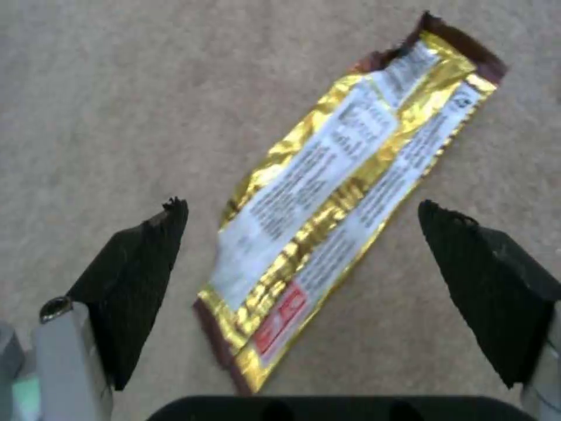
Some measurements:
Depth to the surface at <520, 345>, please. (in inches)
3.0 in

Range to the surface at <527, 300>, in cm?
7.4 cm

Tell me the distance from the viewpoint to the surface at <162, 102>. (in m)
0.190 m

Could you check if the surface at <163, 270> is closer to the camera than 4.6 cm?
nope

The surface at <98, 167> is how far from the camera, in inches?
7.0 in

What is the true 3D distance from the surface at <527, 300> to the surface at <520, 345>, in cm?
1.0 cm

